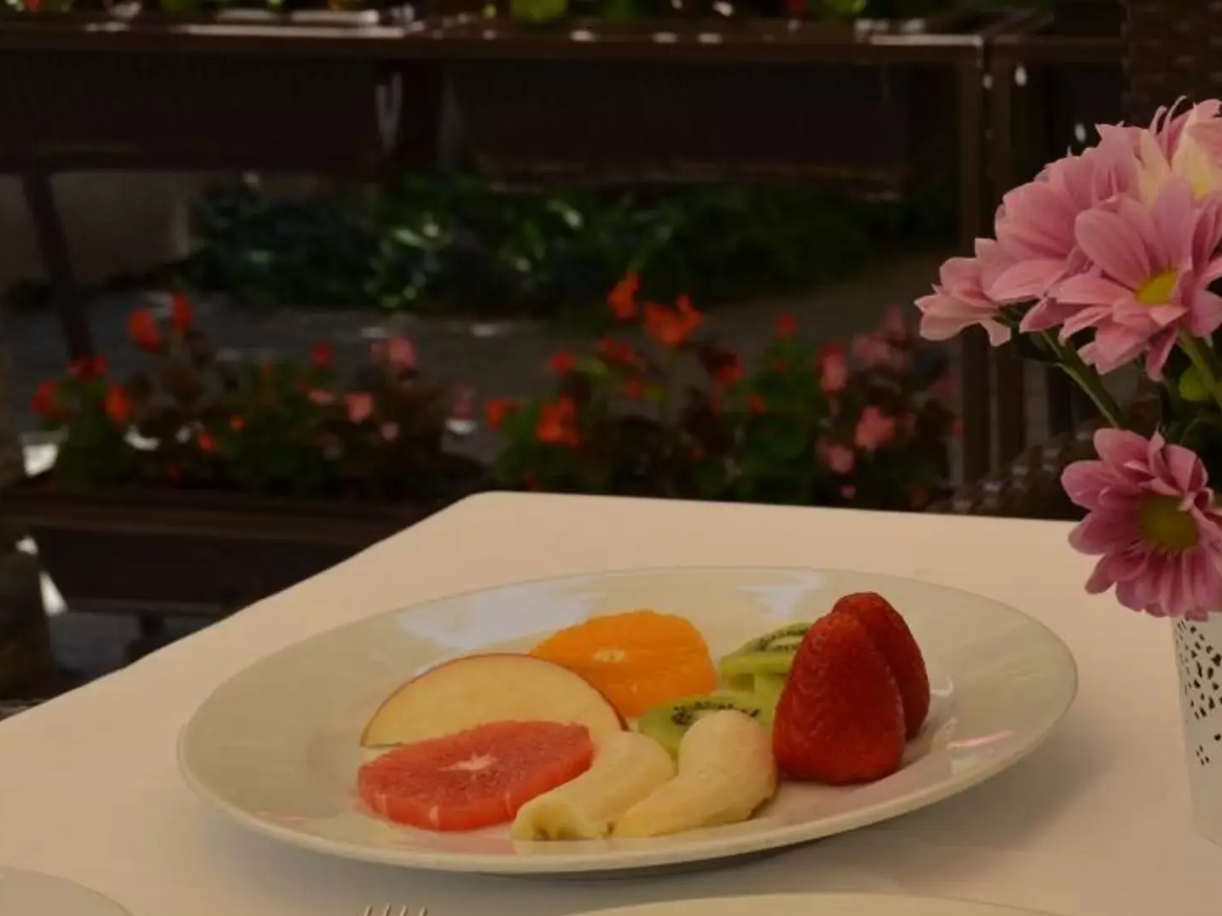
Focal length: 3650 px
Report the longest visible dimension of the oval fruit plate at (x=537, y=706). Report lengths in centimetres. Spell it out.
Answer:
Twenty-six centimetres.
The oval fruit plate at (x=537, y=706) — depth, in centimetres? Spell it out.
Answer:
One hundred five centimetres.
